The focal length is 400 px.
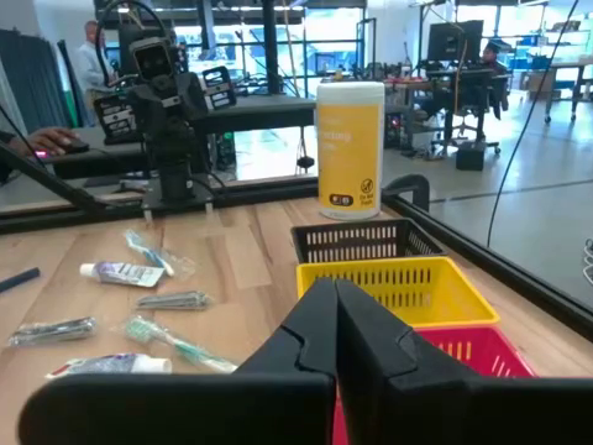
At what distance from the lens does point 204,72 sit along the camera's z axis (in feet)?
1.852

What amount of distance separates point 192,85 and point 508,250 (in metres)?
2.358

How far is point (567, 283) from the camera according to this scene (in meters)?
2.014

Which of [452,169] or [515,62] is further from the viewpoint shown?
[515,62]

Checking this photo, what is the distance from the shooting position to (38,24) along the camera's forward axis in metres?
4.322

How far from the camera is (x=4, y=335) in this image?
400 millimetres

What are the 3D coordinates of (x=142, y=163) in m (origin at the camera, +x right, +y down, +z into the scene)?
(-0.376, -0.144, 0.984)

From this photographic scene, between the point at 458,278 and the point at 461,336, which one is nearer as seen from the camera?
the point at 461,336

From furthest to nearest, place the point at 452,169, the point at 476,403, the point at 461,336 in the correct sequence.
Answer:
the point at 452,169 > the point at 461,336 > the point at 476,403

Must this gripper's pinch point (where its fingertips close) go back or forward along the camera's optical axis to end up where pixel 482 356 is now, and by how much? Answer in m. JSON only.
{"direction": "forward", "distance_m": 0.182}

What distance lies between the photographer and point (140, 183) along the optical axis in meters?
0.905

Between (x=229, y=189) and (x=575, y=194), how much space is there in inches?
136.52

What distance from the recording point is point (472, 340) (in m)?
0.292

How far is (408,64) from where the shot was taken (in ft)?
14.462

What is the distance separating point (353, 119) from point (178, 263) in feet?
1.069

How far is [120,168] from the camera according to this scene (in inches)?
38.48

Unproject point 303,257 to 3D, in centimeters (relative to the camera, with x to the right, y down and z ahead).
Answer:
(0.9, 4.3, 49.3)

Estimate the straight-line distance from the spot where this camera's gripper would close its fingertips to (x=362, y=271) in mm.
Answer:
293

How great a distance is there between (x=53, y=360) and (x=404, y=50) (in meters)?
5.012

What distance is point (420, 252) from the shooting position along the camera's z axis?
0.475m

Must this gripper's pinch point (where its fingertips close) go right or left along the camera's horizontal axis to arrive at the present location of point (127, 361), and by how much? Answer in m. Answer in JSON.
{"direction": "left", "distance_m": 0.152}

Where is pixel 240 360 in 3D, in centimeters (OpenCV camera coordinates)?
(-4.9, 12.1, 35.1)

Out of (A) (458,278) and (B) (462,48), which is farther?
(B) (462,48)

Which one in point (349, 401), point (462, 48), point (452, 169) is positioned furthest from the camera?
point (452, 169)

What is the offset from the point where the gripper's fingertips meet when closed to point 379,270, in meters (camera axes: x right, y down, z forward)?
(0.071, 0.028, 0.287)

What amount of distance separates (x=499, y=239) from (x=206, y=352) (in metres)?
2.584

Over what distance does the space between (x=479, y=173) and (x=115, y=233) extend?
383.1 centimetres
